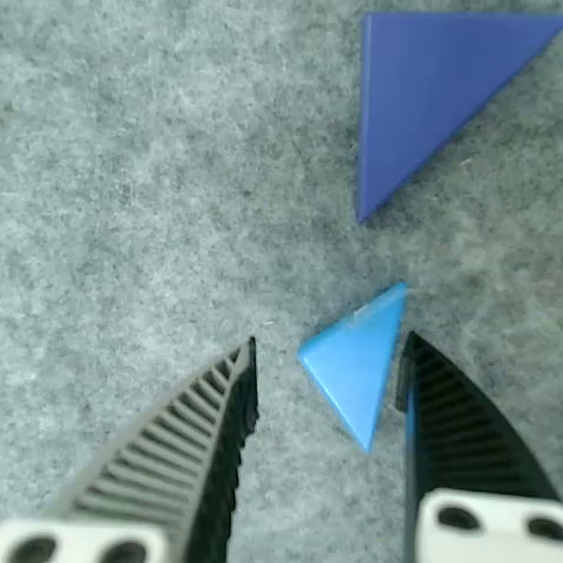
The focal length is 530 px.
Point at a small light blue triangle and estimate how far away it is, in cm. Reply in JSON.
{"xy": [355, 358], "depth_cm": 14.1}
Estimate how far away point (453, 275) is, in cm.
14.4
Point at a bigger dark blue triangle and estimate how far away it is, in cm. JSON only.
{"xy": [426, 88], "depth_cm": 12.6}
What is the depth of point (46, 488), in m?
0.158
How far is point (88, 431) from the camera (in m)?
0.154
